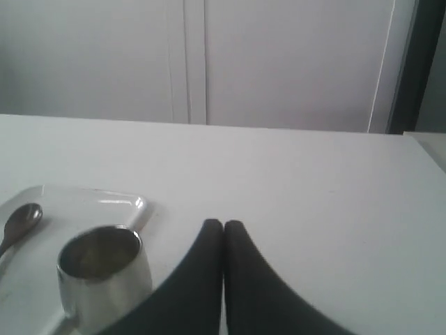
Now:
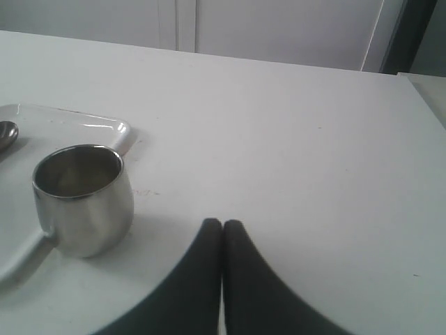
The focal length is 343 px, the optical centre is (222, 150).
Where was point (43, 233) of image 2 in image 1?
[65, 314]
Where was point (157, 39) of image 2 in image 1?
[171, 113]
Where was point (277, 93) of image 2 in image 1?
[286, 159]
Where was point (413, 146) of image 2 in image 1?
[425, 207]
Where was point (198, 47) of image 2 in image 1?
[208, 117]
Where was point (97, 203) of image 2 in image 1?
[117, 283]
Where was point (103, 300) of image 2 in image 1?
out of view
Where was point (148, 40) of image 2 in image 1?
[162, 114]
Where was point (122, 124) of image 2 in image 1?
[140, 199]
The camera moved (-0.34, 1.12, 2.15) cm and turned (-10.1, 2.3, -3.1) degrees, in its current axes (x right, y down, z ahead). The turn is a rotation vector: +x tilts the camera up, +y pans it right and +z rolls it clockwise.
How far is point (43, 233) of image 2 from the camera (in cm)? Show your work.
In image 1: (65, 314)
Lens distortion: small
Corrected for the turn = (65, 314) rotated by (10.1, -2.3, 3.1) degrees = (52, 239)
Shift in x = 52 - 43 = 9 px, too small to triangulate
Estimated depth ≈ 31.2 cm
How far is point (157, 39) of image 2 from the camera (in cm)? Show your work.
In image 1: (171, 113)
Lens distortion: small
Corrected for the turn = (171, 113) rotated by (10.1, -2.3, 3.1) degrees = (159, 46)
Shift in y = 46 - 39 = 7 px, too small to triangulate
Estimated depth ≈ 93.7 cm
